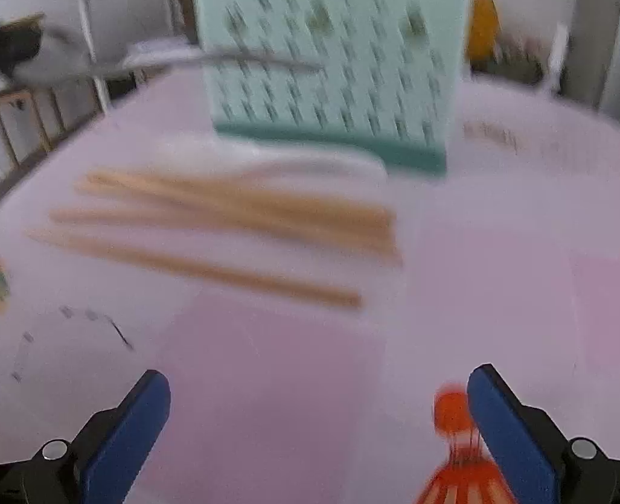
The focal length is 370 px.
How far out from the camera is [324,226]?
0.203 metres

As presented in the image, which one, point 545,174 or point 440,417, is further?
point 545,174

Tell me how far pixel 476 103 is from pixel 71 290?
417mm

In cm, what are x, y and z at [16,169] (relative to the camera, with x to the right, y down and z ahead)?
(-139.3, -41.0, 132.8)

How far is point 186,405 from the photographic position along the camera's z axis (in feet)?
0.424

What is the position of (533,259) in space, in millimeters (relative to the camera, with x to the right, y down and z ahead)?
(127, 3, 184)

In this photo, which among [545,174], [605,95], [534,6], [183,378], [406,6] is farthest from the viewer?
[534,6]

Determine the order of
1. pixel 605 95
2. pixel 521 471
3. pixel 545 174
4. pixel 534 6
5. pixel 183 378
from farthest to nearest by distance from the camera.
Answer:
1. pixel 534 6
2. pixel 605 95
3. pixel 545 174
4. pixel 183 378
5. pixel 521 471

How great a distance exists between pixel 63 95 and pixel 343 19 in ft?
6.604

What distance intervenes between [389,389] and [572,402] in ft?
0.274

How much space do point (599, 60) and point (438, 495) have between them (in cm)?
189.3

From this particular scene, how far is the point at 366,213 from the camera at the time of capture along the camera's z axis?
20.8cm

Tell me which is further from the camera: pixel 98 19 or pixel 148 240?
pixel 98 19

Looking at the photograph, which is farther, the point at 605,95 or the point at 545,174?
the point at 605,95

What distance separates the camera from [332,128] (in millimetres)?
231

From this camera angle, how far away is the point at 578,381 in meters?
0.127

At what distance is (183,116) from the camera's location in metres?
0.339

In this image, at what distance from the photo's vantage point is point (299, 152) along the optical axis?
250mm

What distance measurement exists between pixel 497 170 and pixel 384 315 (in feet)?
0.565

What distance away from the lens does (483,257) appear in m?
0.186

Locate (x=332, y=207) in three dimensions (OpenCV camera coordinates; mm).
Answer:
(13, -25, 211)

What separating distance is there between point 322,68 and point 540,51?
2.012m

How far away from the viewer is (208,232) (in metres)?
0.204
